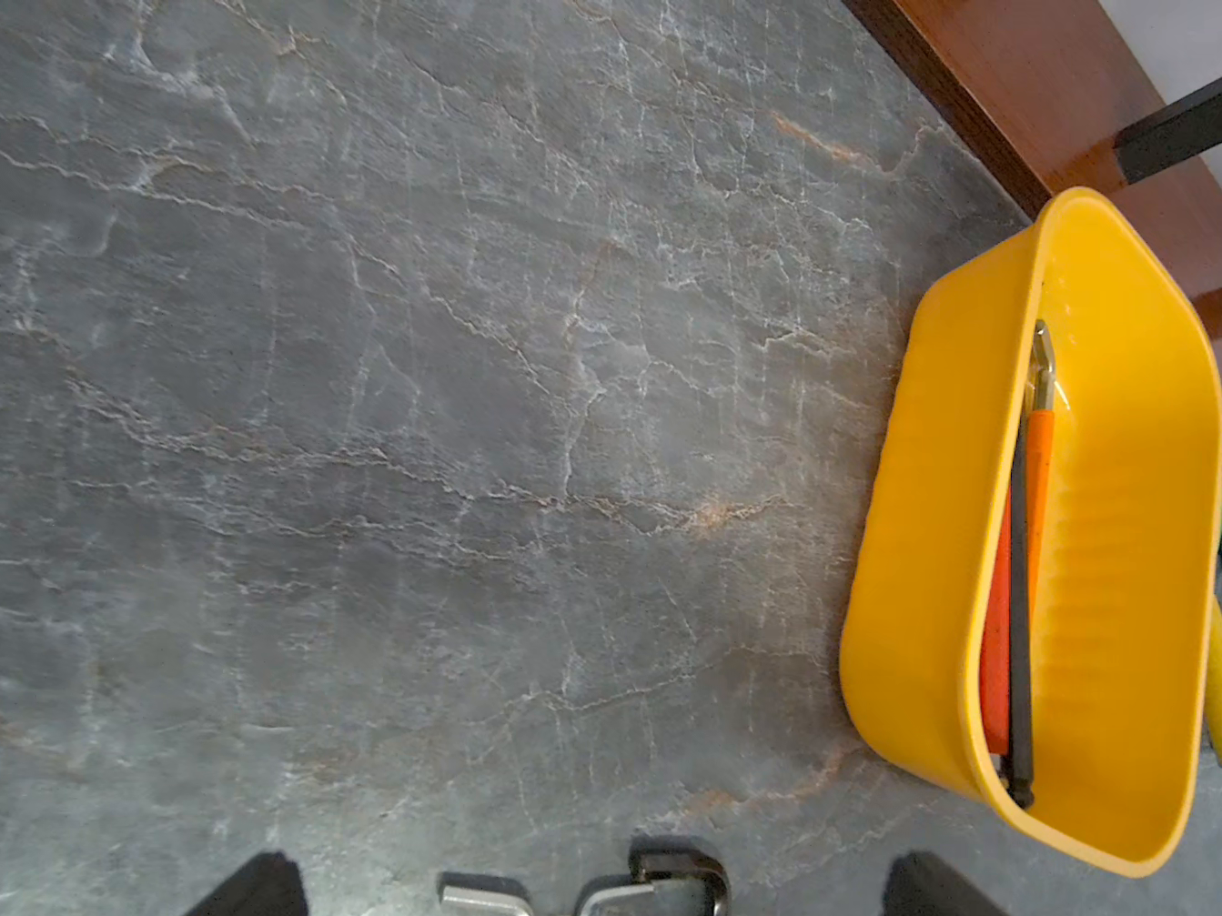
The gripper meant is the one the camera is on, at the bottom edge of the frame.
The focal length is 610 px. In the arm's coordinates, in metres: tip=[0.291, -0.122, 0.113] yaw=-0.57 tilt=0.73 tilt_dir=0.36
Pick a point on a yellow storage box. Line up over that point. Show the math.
Yellow storage box: pixel (1131, 528)
Where the gripper would land: (425, 752)
Gap right in the image: about 0.333 m
Gap up in the image: about 0.075 m
Image right, in the arm's axes = (cos(yaw), sin(yaw)) = (cos(-0.57), sin(-0.57)) = (0.842, -0.540)
Image up, in the arm's axes = (-sin(yaw), cos(yaw)) = (0.540, 0.842)
Move = gap right * image right + gap up * image up = 0.333 * (0.842, -0.540) + 0.075 * (0.540, 0.842) = (0.321, -0.117) m
New position = tip + move = (0.291, -0.122) + (0.321, -0.117) = (0.612, -0.239) m
Distance to move = sqrt(0.321^2 + (-0.117)^2) = 0.342 m
Already lined up (within 0.02 m)? 0.342 >= 0.02, so no
